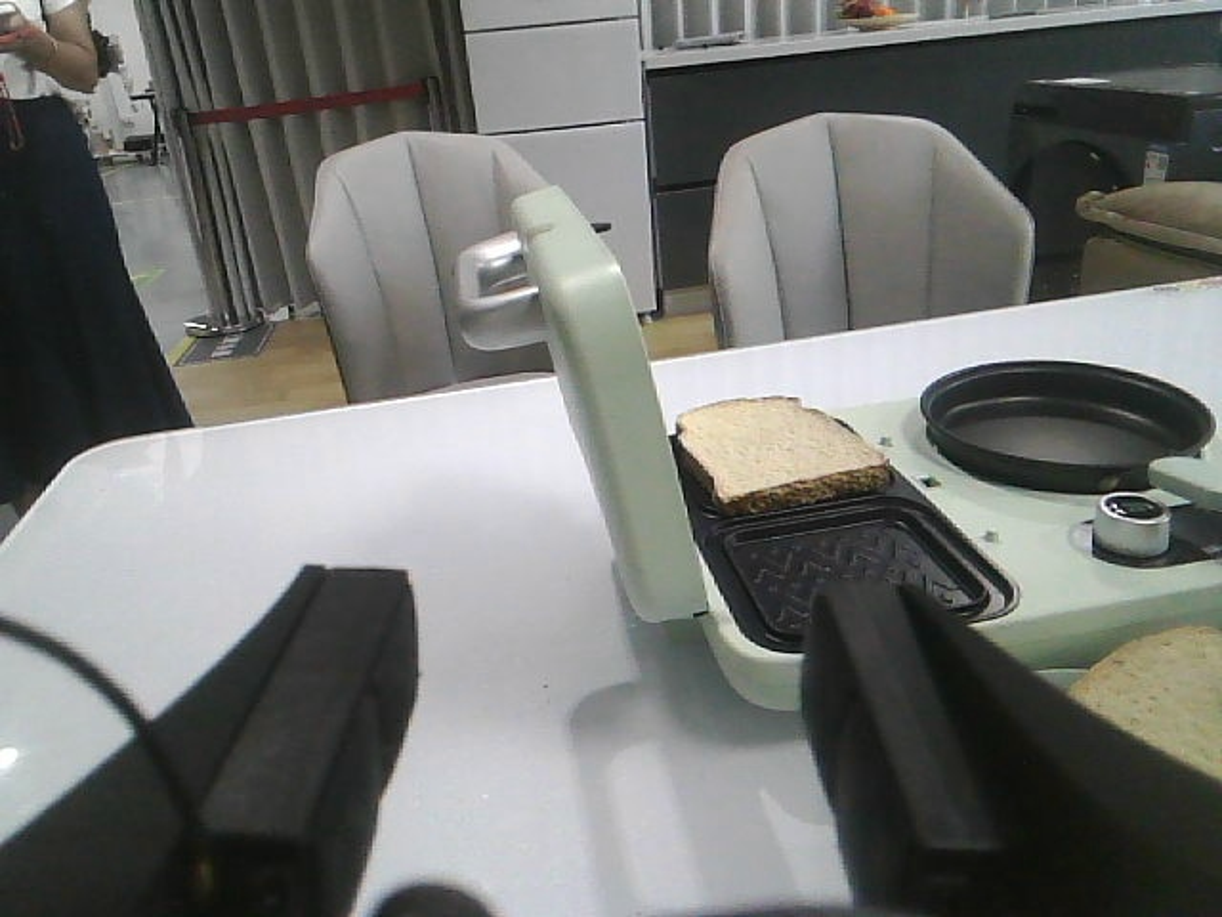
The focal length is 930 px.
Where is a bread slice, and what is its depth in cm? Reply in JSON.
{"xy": [766, 453], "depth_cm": 58.3}
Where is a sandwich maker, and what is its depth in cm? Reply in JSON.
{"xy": [1012, 558], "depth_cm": 47.6}
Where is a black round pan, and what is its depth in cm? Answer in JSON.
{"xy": [1041, 425], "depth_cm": 62.2}
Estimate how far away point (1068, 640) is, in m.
0.444
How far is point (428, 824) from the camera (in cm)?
42.8
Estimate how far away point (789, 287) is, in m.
1.440
